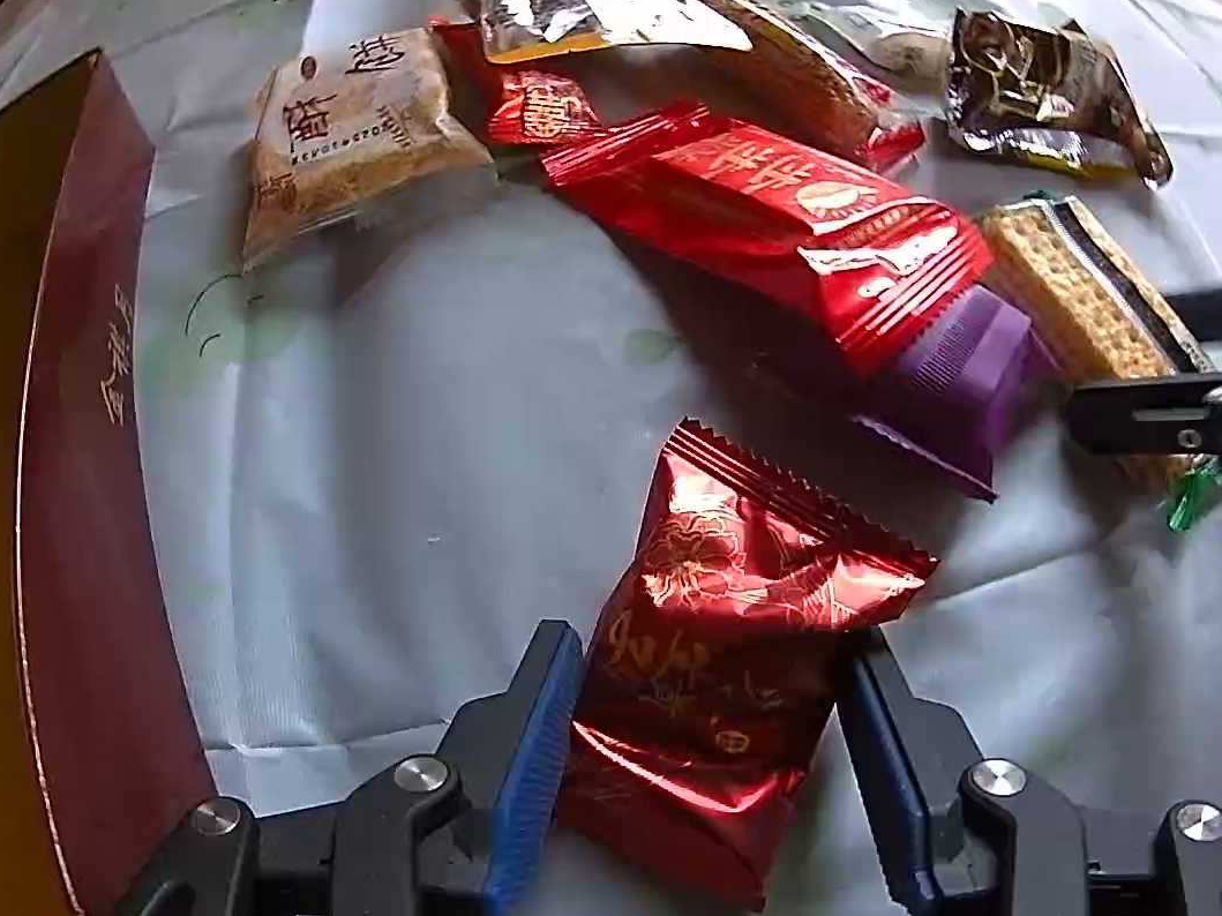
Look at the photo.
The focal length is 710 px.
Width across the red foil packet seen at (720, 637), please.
The red foil packet seen at (720, 637): about 0.039 meters.
